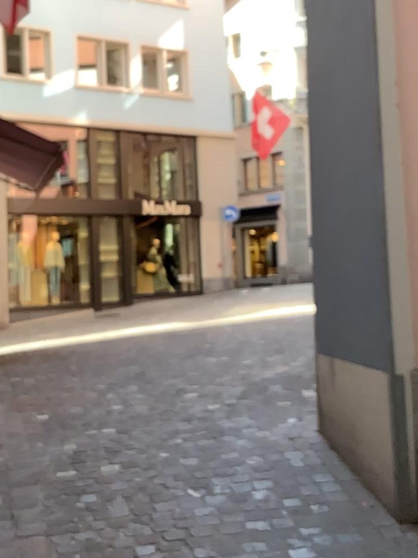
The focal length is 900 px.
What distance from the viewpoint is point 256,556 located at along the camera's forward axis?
3.45m

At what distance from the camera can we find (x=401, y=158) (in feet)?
12.4

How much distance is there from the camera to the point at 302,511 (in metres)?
3.89

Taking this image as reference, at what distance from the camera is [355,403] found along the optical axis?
434 cm

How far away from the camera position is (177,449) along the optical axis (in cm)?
474

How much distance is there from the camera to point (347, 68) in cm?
418

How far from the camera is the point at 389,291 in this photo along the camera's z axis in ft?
12.7

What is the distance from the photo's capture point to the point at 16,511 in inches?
155

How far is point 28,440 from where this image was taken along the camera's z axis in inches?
194
